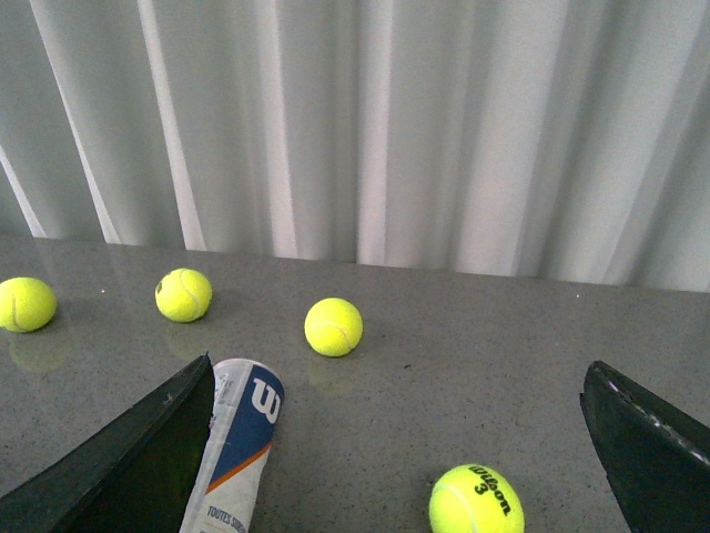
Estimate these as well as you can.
Query: In terms of depth, which comes first from the camera: pixel (408, 328) or the printed ball @ (478, 500)?
1) pixel (408, 328)
2) the printed ball @ (478, 500)
Result: 2
Query: In terms of depth, which comes first from the camera: pixel (282, 393) or pixel (402, 228)?
1) pixel (402, 228)
2) pixel (282, 393)
Result: 2
Query: In terms of depth, which comes first from the camera: pixel (469, 428) or pixel (133, 74)?
1) pixel (133, 74)
2) pixel (469, 428)
Result: 2
Query: Find the distance between pixel (19, 267) and the camera.
1) 0.678 m
2) 0.986 m
3) 1.435 m
Result: 1
Query: Estimate the distance from the camera to pixel (534, 198).
1) 1.491 m
2) 0.638 m
3) 0.976 m
4) 0.418 m
Result: 2
Query: How far are the printed ball @ (478, 500) and pixel (133, 74) from each other?
1) 1.289 m
2) 0.671 m
Result: 2
